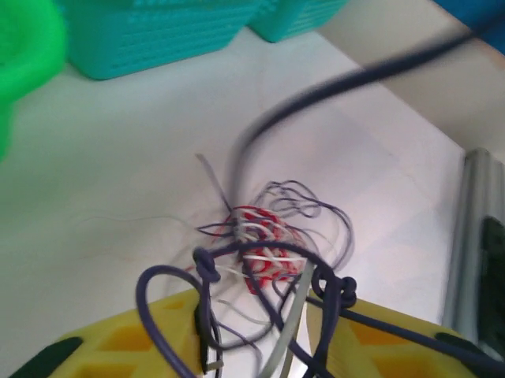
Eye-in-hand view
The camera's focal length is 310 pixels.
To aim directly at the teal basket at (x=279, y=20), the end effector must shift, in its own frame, up.
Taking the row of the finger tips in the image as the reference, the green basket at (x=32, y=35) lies above it.
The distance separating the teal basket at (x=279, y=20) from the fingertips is 41 centimeters.
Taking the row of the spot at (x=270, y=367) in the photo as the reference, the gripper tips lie above it.
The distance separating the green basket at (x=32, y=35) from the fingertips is 16 centimeters.
